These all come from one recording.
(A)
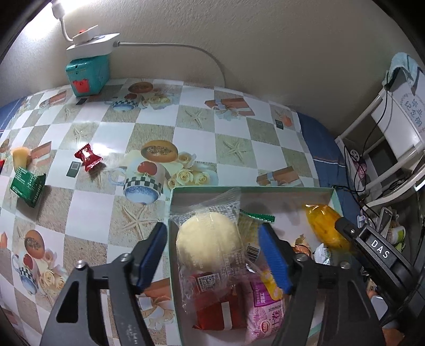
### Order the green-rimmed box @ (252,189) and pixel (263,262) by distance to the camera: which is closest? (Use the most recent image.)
pixel (263,262)

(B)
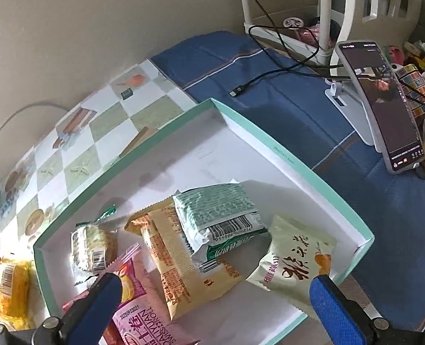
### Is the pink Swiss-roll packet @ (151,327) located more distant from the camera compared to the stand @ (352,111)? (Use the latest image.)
no

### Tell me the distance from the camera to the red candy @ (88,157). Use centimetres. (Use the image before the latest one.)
17.0

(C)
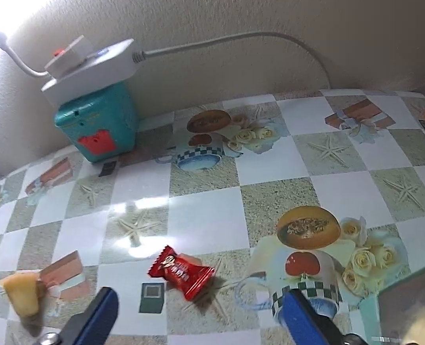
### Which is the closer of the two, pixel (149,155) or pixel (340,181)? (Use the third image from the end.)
pixel (149,155)

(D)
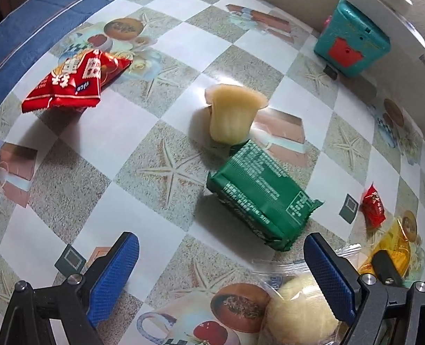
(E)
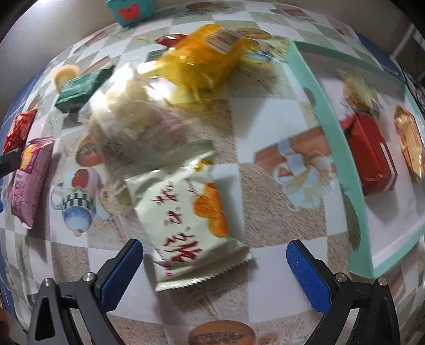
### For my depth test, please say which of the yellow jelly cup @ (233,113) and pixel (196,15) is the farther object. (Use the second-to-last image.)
pixel (196,15)

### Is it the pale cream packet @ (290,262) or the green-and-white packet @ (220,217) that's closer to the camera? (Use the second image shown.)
pale cream packet

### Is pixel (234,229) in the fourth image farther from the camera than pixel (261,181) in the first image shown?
no

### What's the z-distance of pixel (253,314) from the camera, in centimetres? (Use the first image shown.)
12.6

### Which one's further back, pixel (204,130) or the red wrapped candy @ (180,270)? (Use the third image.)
pixel (204,130)

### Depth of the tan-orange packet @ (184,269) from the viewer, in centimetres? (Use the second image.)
15.3

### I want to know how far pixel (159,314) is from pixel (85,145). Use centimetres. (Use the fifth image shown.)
14.7

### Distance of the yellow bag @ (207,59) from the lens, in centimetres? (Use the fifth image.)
9.8

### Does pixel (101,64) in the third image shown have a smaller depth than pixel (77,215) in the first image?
no

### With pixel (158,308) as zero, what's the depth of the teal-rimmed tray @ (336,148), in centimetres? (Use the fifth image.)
2.5

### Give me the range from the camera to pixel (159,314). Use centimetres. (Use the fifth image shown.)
8.1

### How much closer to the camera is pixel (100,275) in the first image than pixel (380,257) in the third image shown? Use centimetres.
9.1

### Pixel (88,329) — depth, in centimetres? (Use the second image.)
6.1

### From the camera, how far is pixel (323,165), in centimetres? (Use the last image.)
10.6

